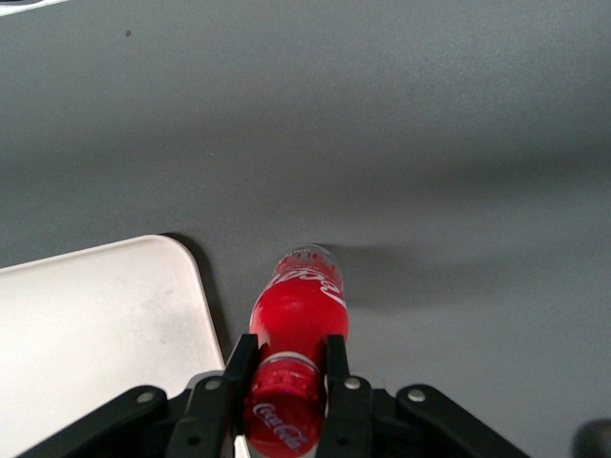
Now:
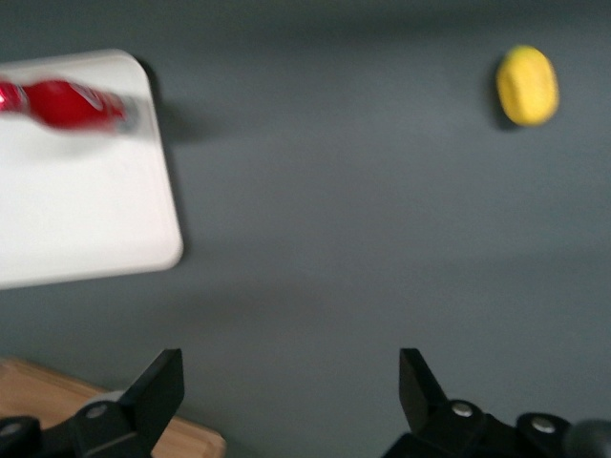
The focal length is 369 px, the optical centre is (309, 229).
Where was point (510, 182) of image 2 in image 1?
out of view
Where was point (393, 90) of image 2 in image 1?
[582, 249]
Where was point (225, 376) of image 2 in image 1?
out of view
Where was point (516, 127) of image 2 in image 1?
out of view
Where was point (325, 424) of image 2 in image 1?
out of view
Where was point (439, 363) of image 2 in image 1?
out of view
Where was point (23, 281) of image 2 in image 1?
out of view
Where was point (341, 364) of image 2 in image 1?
out of view
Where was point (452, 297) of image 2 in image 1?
out of view
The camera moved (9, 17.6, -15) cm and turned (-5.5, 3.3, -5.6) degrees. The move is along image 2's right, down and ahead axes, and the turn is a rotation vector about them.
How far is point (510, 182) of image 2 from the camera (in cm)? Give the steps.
In image 1: out of view, so can't triangulate
Depth by eye ≈ 46.8 cm
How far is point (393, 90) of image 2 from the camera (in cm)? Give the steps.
In image 1: (582, 249)
Lens distortion: small
With the camera's turn undone = (582, 249) rotated by (5.5, -3.3, 5.6) degrees = (548, 238)
Disparity in x = 548 - 393 = 155 px
Pixels from centre = 548 - 309 = 239 px
Depth = (focal length × move right - pixels from centre × move ahead) / disparity = (369 × 9 - 239 × (-15)) / 155 = (3321 - (-3585)) / 155 = 6906 / 155 = 44.6 cm
